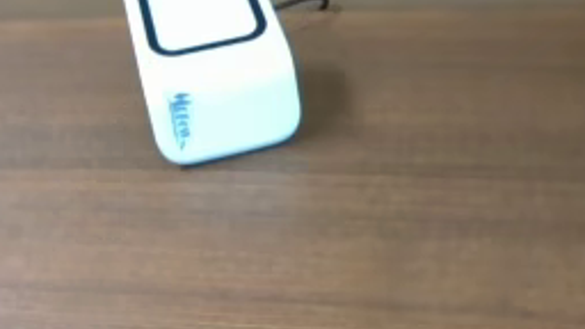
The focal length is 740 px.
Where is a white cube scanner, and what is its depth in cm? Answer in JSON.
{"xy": [215, 62], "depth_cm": 43.0}
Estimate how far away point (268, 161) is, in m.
0.44
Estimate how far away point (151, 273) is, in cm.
36.5
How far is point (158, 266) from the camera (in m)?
0.37
